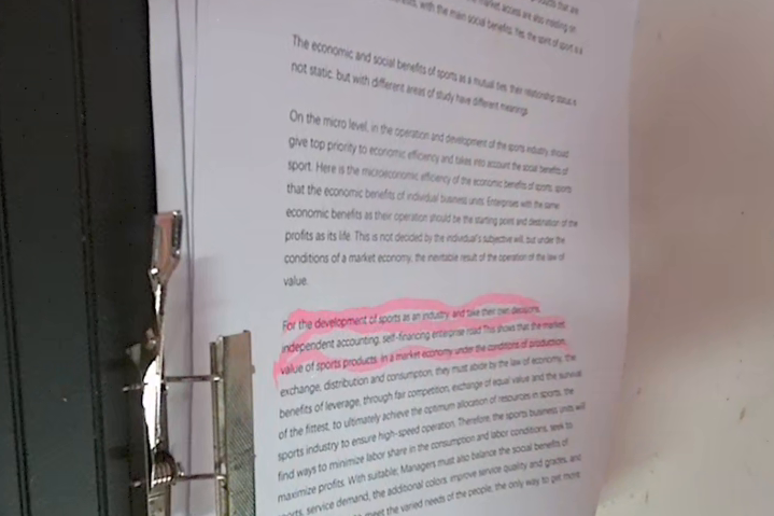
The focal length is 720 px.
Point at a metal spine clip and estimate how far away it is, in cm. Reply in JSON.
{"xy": [226, 374], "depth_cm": 18.5}
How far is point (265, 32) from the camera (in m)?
0.20
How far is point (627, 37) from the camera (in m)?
0.31
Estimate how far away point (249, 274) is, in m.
0.21
